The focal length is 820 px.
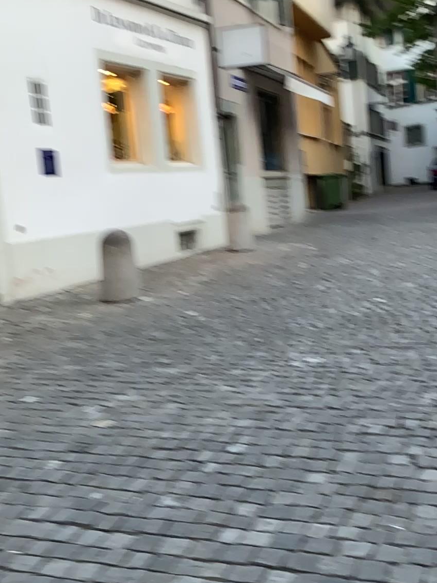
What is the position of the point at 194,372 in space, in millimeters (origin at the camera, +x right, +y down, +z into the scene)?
(-145, 488, 4955)

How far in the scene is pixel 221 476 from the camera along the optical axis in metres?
3.36

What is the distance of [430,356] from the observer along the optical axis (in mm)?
4812

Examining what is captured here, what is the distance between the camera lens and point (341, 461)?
11.2 ft

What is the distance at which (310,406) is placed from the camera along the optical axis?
4.14 meters

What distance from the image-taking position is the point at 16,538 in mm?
2908

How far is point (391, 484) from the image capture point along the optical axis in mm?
3152

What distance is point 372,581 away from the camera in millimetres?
2453

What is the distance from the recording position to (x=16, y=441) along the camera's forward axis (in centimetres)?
394

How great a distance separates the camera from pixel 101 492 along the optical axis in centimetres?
328
